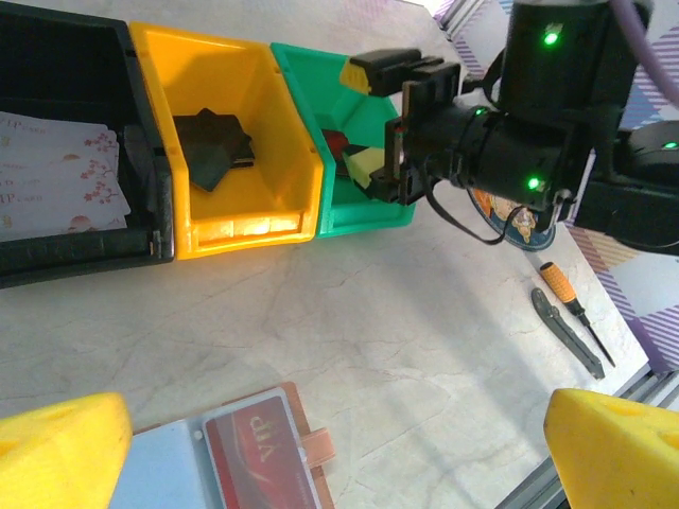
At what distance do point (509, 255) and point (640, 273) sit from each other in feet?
0.896

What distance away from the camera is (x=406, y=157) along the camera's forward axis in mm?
323

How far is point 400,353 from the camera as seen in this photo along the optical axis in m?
0.391

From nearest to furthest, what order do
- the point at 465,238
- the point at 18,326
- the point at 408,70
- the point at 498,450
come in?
the point at 18,326, the point at 408,70, the point at 498,450, the point at 465,238

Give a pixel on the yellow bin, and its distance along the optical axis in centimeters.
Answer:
(249, 227), 32.5 centimeters

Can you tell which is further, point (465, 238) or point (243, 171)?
point (465, 238)

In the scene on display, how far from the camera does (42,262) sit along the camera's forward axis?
250 millimetres

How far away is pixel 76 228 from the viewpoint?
11.68 inches

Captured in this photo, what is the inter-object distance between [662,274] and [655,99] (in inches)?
10.20

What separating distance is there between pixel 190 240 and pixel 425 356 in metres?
0.245

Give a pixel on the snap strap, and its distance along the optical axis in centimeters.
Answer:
(319, 446), 30.0 centimeters

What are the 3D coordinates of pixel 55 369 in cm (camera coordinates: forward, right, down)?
(25.9, -17.5, 7.2)

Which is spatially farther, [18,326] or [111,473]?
[18,326]

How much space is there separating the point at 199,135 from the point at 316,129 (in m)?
0.111

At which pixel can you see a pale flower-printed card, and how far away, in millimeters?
[58, 175], 306 millimeters

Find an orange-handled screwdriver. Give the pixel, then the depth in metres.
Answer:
[571,305], 0.543 metres

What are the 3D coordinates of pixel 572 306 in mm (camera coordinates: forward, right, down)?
(543, 314, 67)

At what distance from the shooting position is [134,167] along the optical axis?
1.046 feet

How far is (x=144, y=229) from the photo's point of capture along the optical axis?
0.278 m

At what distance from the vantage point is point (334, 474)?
12.30 inches

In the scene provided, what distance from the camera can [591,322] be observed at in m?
0.564

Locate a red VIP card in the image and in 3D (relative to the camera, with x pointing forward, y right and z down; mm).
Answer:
(260, 461), at (277, -49, 138)
